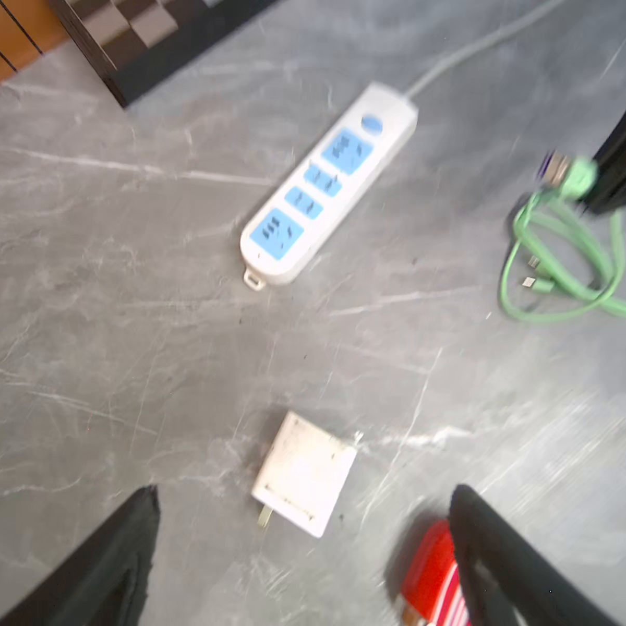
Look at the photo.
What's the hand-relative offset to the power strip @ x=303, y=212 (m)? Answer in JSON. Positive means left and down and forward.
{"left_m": 0.002, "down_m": -0.024, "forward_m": 0.223}
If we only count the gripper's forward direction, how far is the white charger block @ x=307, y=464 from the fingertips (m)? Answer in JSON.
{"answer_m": 0.101}
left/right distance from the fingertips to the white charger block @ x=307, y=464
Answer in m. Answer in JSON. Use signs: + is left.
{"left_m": -0.001}
